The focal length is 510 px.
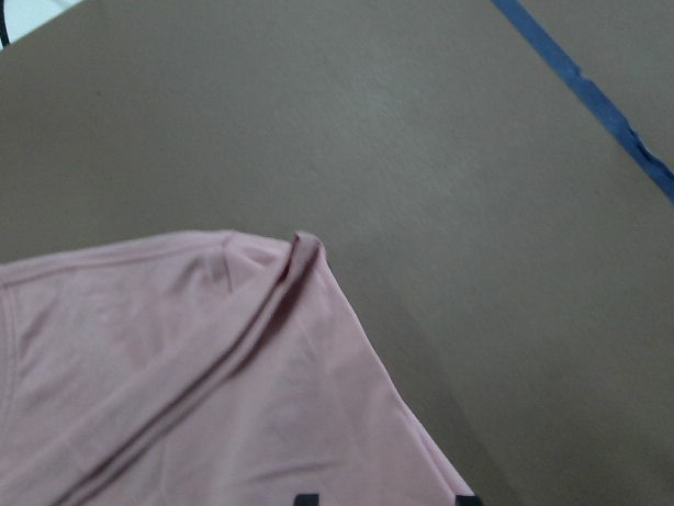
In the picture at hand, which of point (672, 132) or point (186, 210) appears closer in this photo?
point (672, 132)

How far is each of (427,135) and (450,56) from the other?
47mm

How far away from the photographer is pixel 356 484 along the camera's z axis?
0.194 m

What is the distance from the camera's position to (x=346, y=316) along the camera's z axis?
0.740 ft

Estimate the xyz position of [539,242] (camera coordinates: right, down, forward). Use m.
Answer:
(0.088, -0.005, 0.219)

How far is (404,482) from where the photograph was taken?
192 millimetres

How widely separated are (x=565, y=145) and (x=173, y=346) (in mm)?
203

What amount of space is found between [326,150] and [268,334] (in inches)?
3.80

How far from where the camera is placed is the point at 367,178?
0.808 ft

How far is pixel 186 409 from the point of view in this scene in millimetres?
227

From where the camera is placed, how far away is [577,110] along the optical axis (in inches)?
9.20

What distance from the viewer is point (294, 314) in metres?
0.224

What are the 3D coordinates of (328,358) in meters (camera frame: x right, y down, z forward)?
(-0.003, 0.045, 0.215)

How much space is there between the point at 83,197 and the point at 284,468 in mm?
183

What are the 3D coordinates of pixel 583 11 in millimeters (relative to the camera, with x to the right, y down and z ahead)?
(123, -120, 249)

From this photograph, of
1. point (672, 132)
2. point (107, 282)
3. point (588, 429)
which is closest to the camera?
point (588, 429)

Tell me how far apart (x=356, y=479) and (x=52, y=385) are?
0.156 m

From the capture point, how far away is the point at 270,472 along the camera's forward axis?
0.205m

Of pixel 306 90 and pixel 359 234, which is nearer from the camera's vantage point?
pixel 359 234

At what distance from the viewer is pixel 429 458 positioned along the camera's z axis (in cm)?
19.6

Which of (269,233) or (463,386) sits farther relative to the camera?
(269,233)

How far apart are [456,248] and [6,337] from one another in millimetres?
230

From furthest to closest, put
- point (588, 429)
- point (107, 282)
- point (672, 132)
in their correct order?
point (107, 282)
point (672, 132)
point (588, 429)
